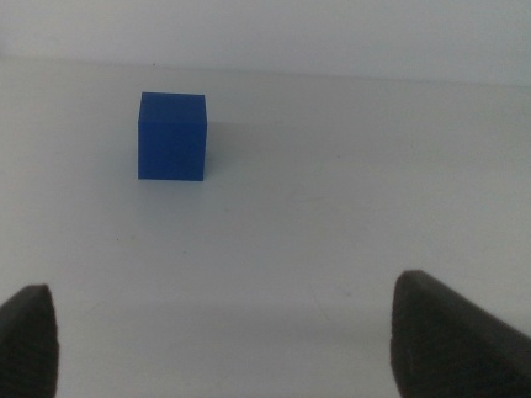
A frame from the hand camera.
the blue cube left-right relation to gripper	Left
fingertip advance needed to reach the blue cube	11.7 inches
